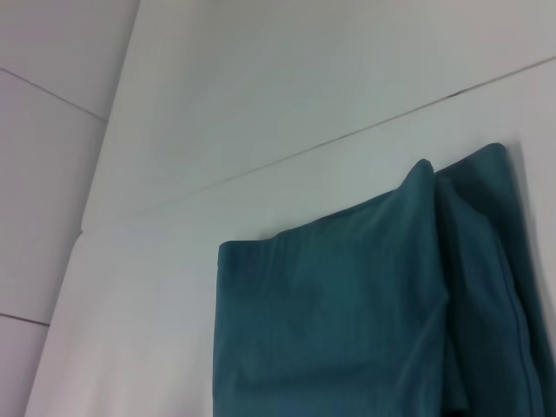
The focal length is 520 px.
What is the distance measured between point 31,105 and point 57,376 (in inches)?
17.37

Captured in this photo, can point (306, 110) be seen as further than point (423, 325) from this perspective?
Yes

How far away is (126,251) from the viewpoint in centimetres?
73.6

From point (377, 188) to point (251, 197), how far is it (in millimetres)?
167

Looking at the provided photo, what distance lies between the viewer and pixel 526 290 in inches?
12.46

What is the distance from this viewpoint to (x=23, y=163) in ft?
2.845

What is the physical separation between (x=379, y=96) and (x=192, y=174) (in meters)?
0.291

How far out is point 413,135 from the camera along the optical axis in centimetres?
42.5

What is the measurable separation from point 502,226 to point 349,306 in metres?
0.130

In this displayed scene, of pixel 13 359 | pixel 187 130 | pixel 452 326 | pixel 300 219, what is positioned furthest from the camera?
pixel 13 359

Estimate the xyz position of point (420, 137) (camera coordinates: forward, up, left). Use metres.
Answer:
(0.419, 0.058, -0.109)

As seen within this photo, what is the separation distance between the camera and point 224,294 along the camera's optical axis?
52.8cm

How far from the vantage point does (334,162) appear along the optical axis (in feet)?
1.583

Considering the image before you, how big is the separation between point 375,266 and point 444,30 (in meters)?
0.205

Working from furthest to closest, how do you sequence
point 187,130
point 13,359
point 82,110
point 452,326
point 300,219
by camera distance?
point 82,110
point 13,359
point 187,130
point 300,219
point 452,326

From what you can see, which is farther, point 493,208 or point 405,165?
point 405,165

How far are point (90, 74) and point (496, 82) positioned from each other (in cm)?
78.4

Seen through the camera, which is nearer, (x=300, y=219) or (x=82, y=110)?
(x=300, y=219)

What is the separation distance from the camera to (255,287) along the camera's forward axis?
50.1cm

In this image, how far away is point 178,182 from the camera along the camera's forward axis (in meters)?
0.693

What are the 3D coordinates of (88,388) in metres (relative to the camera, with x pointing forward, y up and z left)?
(0.680, -0.228, 0.250)

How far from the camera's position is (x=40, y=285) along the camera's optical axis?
0.868 metres

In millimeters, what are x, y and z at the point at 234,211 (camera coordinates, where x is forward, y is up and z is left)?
(572, -1, 53)
